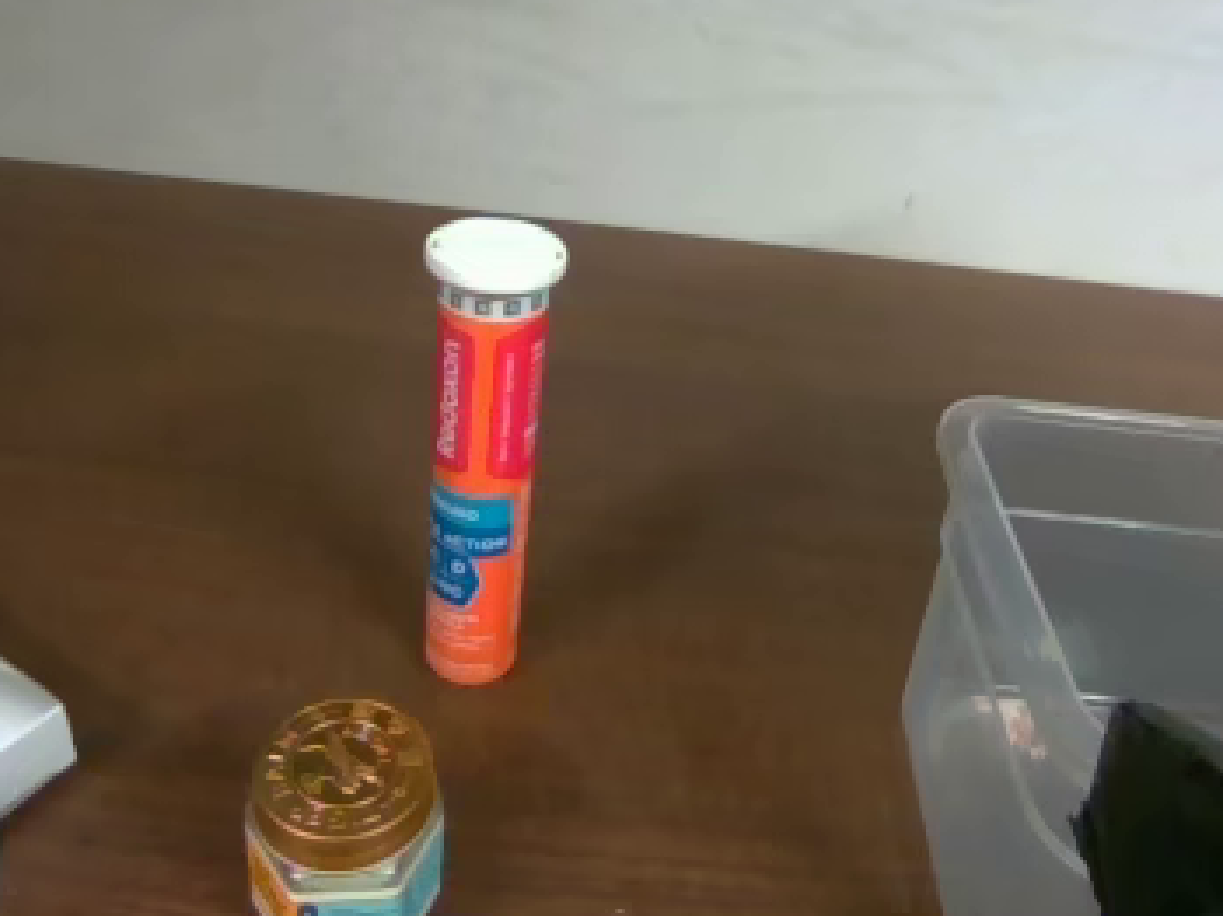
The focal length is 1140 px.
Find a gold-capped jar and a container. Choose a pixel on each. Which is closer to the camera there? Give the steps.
Gold-capped jar: at (344, 802), depth ≈ 23.6 cm
Container: at (490, 256), depth ≈ 27.7 cm
Depths: 23.6 < 27.7
Closer: gold-capped jar
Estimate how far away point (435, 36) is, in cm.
59.4
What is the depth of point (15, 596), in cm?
35.0
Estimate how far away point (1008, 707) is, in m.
0.242
